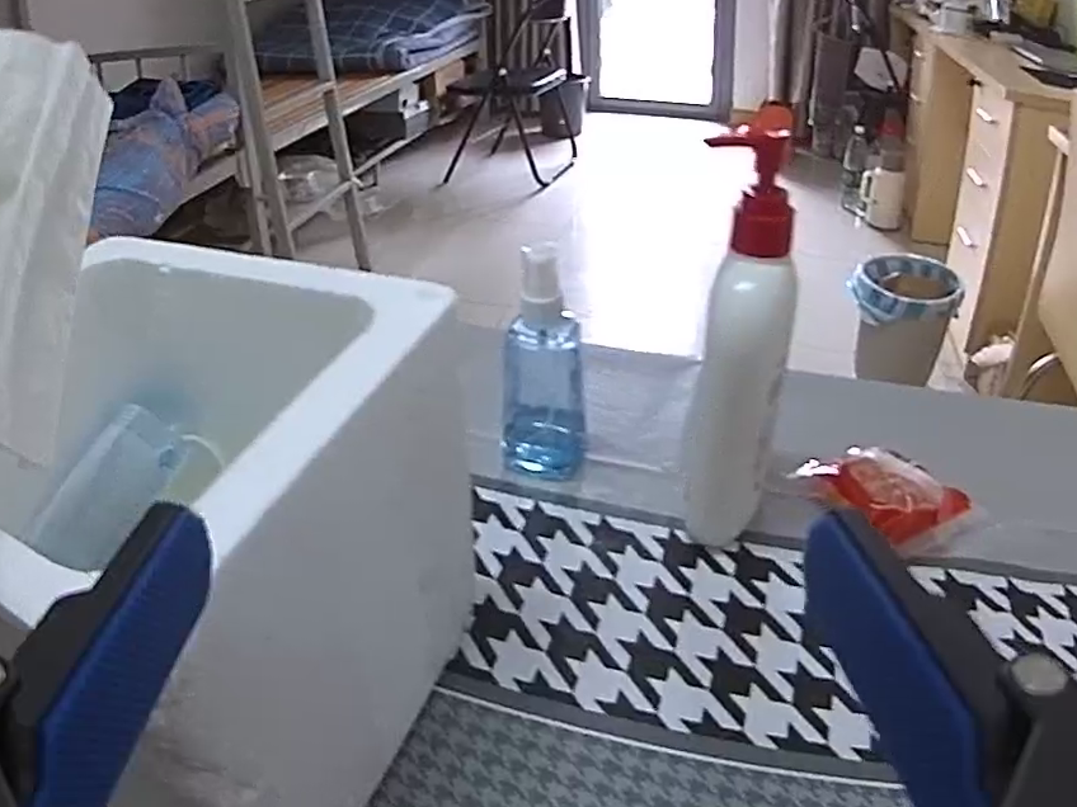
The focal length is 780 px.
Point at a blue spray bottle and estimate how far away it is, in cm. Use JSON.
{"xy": [541, 371], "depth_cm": 39.5}
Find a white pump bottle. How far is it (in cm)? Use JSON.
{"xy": [741, 371], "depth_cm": 32.1}
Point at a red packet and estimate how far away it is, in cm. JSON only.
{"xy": [892, 491], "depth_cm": 35.2}
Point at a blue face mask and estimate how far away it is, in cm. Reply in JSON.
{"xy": [122, 485], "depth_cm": 30.1}
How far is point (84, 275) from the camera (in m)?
0.294
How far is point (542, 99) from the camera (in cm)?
339.4
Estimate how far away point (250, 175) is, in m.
2.111
